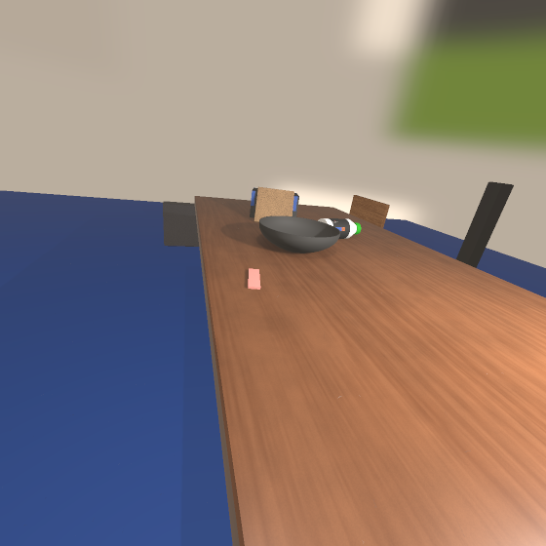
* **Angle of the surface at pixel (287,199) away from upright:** 34°
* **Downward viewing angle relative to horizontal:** 23°
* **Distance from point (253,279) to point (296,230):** 10.3 inches
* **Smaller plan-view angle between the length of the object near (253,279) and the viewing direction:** 8°
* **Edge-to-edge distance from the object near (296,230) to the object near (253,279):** 3.4 inches
